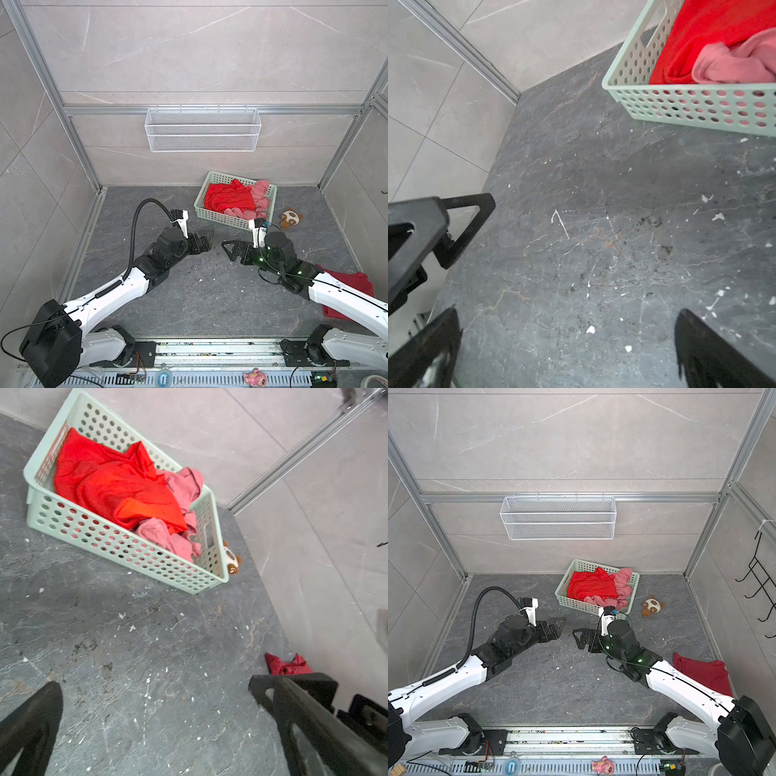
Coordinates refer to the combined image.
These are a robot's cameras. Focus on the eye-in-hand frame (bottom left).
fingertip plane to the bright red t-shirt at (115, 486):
320mm
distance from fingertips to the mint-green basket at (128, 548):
258mm
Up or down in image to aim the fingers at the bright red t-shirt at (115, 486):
up
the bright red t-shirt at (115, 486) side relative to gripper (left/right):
left
